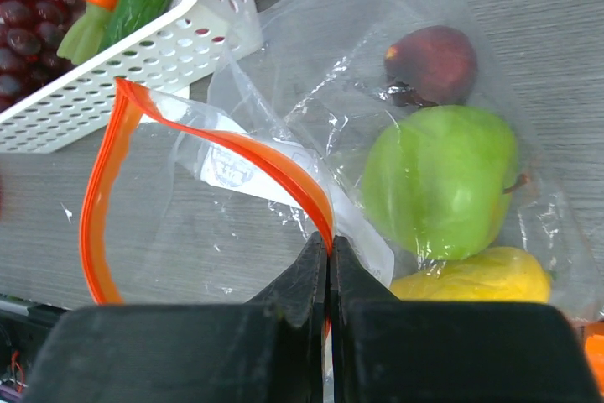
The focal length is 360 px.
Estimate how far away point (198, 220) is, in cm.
30.2
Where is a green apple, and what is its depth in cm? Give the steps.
Position in the image: (441, 168)
Endpoints: (418, 254), (459, 106)
Apparent size = sqrt((459 - 418)^2 + (254 - 106)^2) = 154 px
Physical size: about 7.5 cm
Distance from the camera = focal length * physical size / apparent size = 360 * 7.5 / 154 = 17.5 cm
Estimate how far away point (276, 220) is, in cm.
27.5
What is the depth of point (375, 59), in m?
0.240
